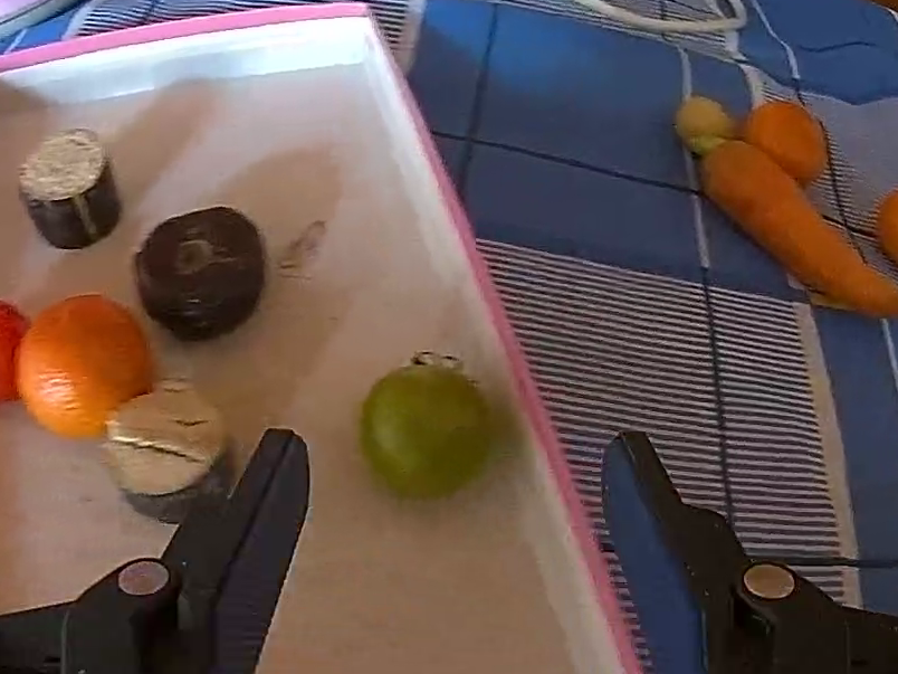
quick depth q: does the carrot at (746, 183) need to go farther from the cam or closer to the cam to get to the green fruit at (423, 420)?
closer
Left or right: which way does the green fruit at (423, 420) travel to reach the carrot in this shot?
right
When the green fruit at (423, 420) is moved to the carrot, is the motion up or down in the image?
up
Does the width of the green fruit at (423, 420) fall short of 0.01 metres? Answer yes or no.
No.
